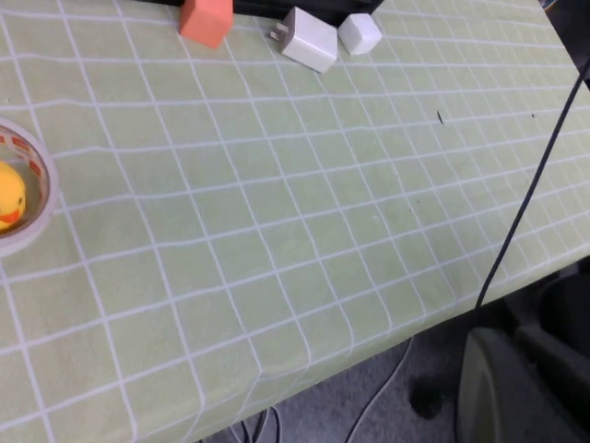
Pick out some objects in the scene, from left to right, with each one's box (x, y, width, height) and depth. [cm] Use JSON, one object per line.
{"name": "orange block", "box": [180, 0, 53, 48], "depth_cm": 48.5}
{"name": "white power adapter", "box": [270, 7, 67, 66], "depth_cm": 54.5}
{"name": "white cube", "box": [337, 13, 46, 42], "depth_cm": 60.6}

